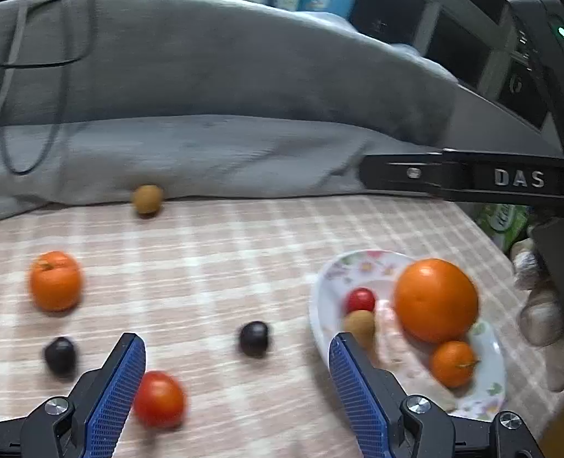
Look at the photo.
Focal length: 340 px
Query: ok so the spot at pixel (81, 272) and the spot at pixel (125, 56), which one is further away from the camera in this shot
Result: The spot at pixel (125, 56)
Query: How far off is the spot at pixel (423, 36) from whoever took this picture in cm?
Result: 128.8 centimetres
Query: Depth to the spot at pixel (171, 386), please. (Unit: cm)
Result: 15.6 centimetres
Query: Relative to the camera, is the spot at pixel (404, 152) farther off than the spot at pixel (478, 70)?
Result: Nope
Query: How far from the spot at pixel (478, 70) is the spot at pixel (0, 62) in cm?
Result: 214.8 centimetres
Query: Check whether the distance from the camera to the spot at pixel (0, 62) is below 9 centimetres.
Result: Nope
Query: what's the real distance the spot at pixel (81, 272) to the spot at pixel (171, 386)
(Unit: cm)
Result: 10.7 centimetres
